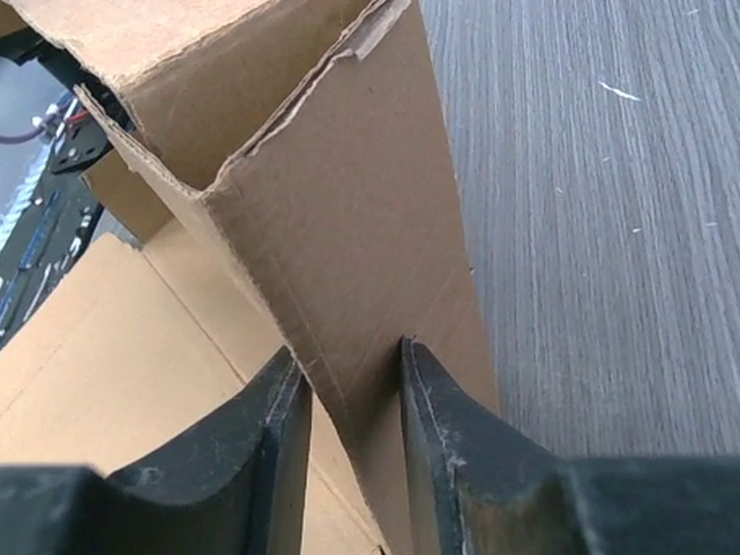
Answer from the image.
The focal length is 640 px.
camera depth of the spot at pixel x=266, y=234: 9.3 cm.
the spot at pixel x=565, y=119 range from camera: 31.1 cm.
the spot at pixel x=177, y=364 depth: 33.1 cm.
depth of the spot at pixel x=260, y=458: 8.4 cm.
